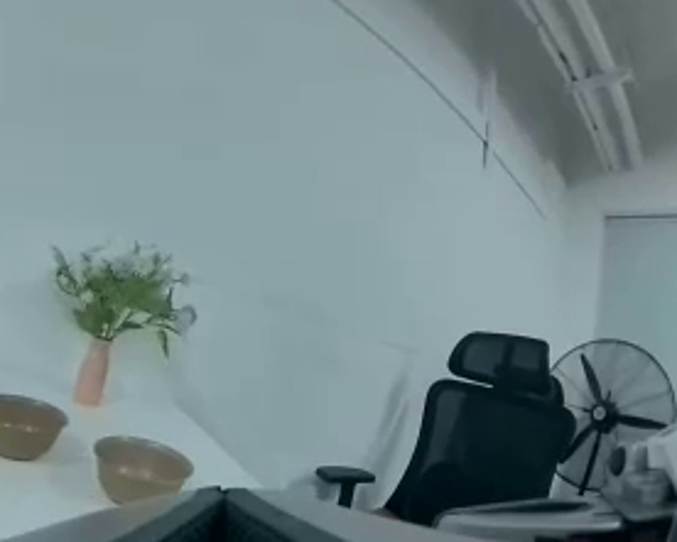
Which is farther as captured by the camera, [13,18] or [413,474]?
[413,474]

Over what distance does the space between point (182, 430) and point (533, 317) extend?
7.395 feet

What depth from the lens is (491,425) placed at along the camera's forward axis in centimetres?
120.1

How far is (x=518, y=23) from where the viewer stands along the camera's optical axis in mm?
2495

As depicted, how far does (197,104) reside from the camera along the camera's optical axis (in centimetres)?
86.5

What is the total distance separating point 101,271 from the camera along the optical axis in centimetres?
56.5

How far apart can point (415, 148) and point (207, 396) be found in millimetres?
1183

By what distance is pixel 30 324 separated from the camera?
584 mm

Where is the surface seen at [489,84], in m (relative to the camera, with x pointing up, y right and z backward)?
(1.004, 0.859, -1.991)

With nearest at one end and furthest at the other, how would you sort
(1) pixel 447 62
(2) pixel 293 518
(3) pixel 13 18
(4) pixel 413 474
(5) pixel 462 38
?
(2) pixel 293 518
(3) pixel 13 18
(4) pixel 413 474
(1) pixel 447 62
(5) pixel 462 38

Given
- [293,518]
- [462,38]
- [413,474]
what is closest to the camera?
[293,518]

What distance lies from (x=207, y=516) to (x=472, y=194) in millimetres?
1846

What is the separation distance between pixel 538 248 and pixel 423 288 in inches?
50.90

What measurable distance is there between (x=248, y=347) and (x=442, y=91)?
141.3cm

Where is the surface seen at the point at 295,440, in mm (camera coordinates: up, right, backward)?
(-514, -111, -1061)

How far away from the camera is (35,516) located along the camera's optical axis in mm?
211

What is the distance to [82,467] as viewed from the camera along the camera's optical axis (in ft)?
1.090

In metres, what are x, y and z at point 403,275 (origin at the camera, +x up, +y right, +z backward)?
(-0.017, 0.237, -1.394)

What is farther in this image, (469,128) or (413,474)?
(469,128)

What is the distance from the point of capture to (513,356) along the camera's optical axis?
123.4cm

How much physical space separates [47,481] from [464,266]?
5.517 ft

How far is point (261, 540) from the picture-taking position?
0.258 feet
